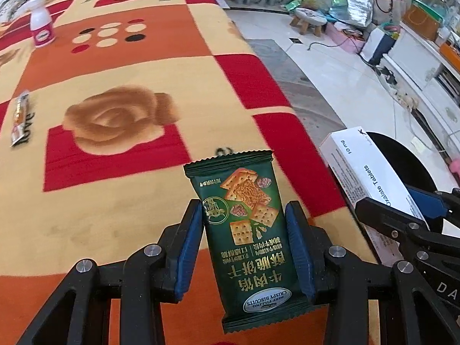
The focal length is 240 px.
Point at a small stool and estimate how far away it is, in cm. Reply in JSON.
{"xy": [309, 17], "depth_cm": 164.5}
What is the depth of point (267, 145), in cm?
26.0
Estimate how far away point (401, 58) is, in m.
1.369
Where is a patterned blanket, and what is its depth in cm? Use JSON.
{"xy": [125, 69], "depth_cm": 30.0}
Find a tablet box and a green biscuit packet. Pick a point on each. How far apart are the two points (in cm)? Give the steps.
Tablet box: at (366, 176), depth ≈ 13.8 cm
Green biscuit packet: at (248, 226), depth ≈ 10.6 cm
Offset across the image ≈ 7.9 cm
Depth offset = 13.8 − 10.6 = 3.2 cm
Distance = √(offset across the image² + depth offset²) = √(7.9² + 3.2²) = 8.5 cm
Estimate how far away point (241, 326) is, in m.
0.088
